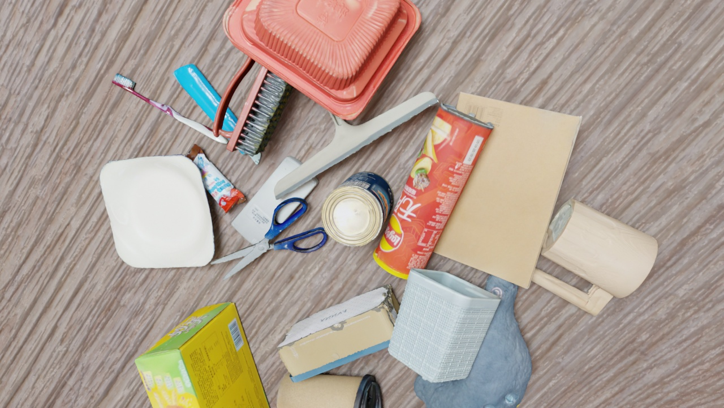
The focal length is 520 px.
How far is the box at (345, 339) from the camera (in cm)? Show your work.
Opposite edges: (279, 356), (398, 309)
True size across the view ≈ 17.5 cm
Apparent size = √((398 − 279)² + (356 − 309)²) = 128 px
Depth = focal length × true size ÷ apparent size = 520 × 17.5 ÷ 128 = 71.1 cm
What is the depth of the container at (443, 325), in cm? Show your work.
Opposite edges: (458, 277), (417, 374)
True size across the view ≈ 12.8 cm
Apparent size = √((458 − 417)² + (374 − 277)²) = 105 px
Depth = focal length × true size ÷ apparent size = 520 × 12.8 ÷ 105 = 63.4 cm
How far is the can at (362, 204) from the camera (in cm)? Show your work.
Opposite edges: (358, 172), (358, 246)
True size across the view ≈ 9.3 cm
Apparent size = 246 − 172 = 74 px
Depth = focal length × true size ÷ apparent size = 520 × 9.3 ÷ 74 = 65.4 cm
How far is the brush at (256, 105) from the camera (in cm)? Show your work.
Opposite edges: (269, 70), (228, 150)
True size across the view ≈ 11.0 cm
Apparent size = √((269 − 228)² + (150 − 70)²) = 90 px
Depth = focal length × true size ÷ apparent size = 520 × 11.0 ÷ 90 = 63.6 cm
